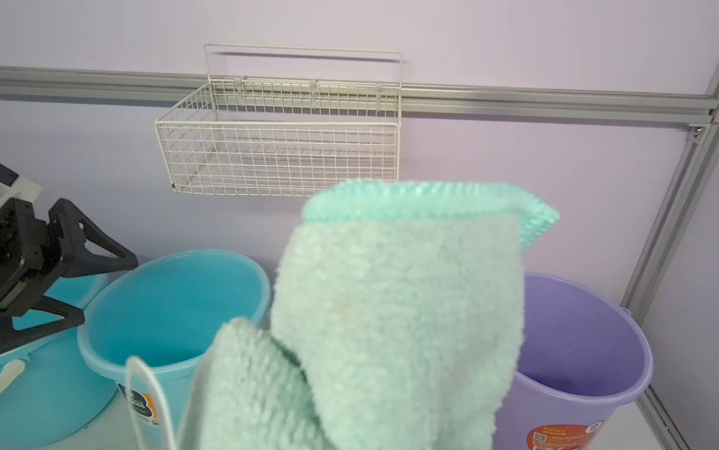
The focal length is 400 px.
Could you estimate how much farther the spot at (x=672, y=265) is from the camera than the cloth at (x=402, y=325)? 56.9 cm.
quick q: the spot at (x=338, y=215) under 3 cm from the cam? No.
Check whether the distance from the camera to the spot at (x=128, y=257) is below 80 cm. Yes.
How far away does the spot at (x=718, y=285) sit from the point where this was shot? 54.9 cm.
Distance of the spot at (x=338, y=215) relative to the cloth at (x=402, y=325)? 2.2 cm.
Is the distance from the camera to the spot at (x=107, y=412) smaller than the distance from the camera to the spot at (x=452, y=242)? No.
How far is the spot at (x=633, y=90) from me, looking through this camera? 55.4 cm.
